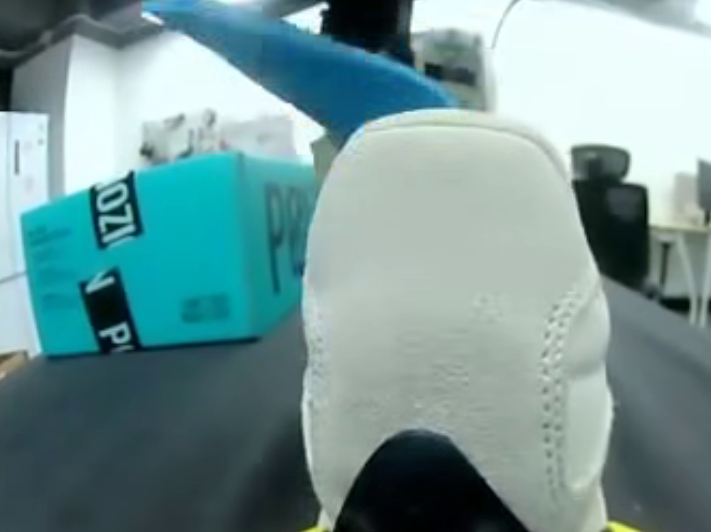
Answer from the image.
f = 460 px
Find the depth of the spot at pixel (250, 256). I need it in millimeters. 377 millimeters
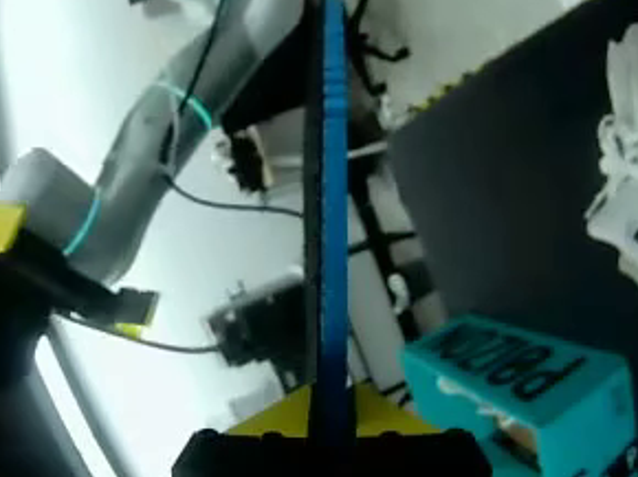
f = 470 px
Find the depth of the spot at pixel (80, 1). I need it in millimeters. 2840 millimeters
